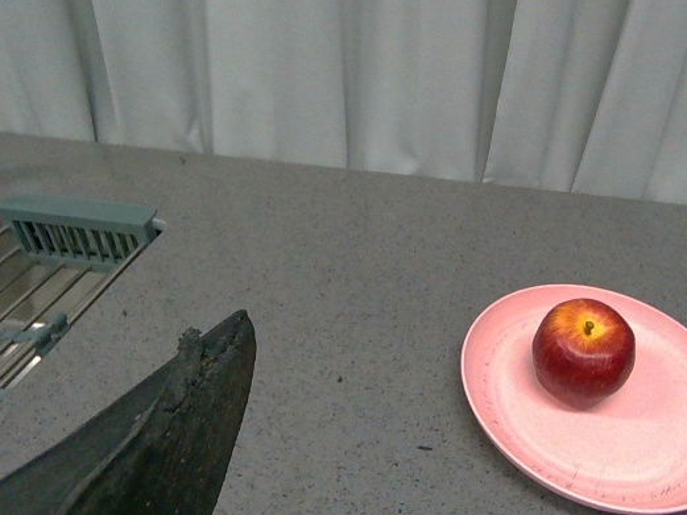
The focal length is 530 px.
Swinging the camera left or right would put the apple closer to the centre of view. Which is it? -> Right.
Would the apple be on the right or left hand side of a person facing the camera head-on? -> Left.
